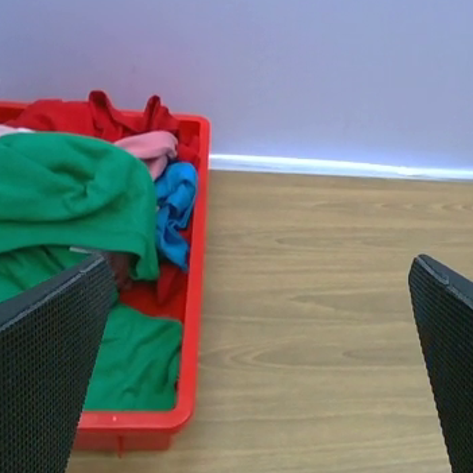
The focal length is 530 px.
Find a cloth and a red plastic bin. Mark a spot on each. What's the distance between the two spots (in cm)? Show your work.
Cloth: at (175, 185), depth ≈ 58.2 cm
Red plastic bin: at (119, 431), depth ≈ 40.2 cm
Gap in the image plane ≈ 19.5 cm
Depth gap = 58.2 - 40.2 = 18.0 cm
Total distance = √(gap in the image plane² + depth gap²) = √(19.5² + 18.0²) = 26.5 cm
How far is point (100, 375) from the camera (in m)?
0.48
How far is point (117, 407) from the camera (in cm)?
45.7
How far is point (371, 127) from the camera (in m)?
0.78
